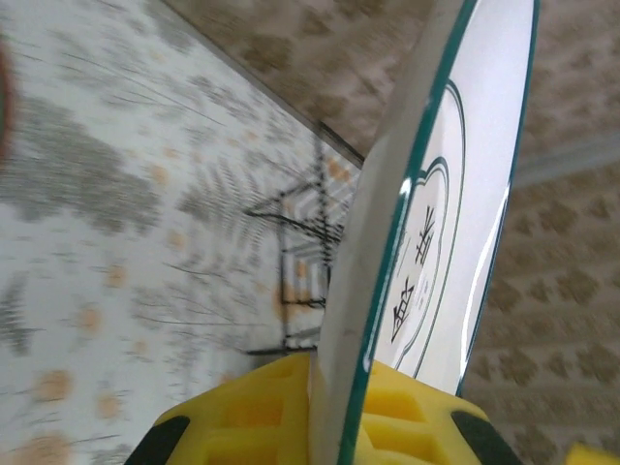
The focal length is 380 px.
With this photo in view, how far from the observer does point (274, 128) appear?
0.496 m

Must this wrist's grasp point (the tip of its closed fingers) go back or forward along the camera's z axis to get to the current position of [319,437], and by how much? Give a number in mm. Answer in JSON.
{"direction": "back", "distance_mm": 38}

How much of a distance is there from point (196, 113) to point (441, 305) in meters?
0.311

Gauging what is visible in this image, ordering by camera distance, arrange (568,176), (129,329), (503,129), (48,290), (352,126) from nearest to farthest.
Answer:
(503,129) < (48,290) < (129,329) < (352,126) < (568,176)

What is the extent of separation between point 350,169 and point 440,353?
1.694ft

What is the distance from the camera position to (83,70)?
0.945ft

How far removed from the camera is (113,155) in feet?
0.963

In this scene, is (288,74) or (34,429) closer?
(34,429)

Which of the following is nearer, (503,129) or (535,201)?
(503,129)

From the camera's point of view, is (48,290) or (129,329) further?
(129,329)

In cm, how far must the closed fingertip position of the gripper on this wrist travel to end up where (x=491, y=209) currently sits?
14.4

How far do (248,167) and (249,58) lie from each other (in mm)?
161

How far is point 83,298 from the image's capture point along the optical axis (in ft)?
0.824

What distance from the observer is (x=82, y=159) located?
0.893 ft

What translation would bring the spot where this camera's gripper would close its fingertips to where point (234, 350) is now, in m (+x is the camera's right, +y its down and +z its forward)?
(-0.075, 0.075, 0.258)

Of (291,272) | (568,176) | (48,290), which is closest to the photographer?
(48,290)

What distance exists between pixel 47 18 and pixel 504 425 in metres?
0.905

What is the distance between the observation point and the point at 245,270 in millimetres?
389

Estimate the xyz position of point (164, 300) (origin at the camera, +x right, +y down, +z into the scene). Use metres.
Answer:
(-0.119, 0.054, 0.301)

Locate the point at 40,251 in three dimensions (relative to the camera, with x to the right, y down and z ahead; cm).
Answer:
(-17.2, 1.2, 23.5)

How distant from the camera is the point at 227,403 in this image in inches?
2.75

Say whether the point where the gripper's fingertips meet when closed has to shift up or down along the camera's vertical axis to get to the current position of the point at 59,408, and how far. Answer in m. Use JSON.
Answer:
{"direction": "down", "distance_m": 0.071}

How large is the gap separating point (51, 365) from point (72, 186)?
11.9 centimetres

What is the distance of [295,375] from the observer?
0.078m

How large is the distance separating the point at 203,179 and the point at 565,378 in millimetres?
738

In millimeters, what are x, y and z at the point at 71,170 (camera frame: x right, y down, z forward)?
(-170, -44, 263)

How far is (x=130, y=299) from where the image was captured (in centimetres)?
27.8
